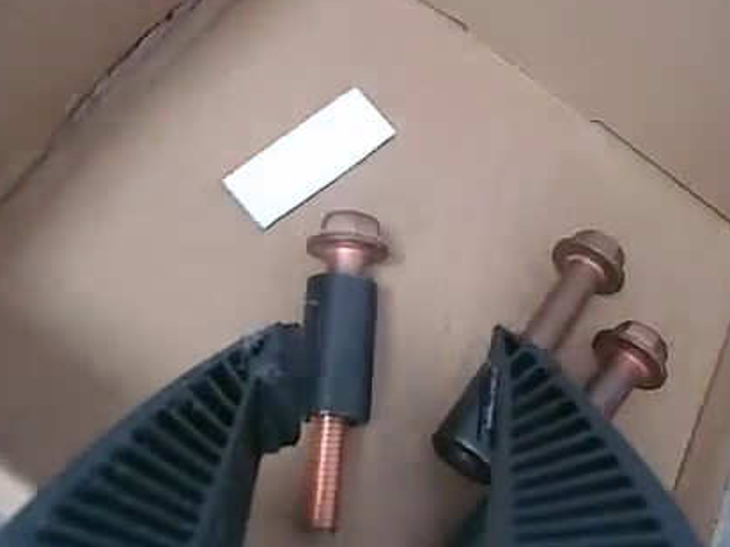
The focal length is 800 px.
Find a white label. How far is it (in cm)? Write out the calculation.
Pixel: (310, 158)
Edges: (291, 131), (328, 184)
Size in the image = sqrt((328 - 291)**2 + (184 - 131)**2) = 65 px
True size ~ 1.8 cm
Distance = focal length * true size / size in the image = 800 * 1.8 / 65 = 22.2 cm
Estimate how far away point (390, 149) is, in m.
0.226
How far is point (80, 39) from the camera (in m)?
0.181
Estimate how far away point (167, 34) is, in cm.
21.6
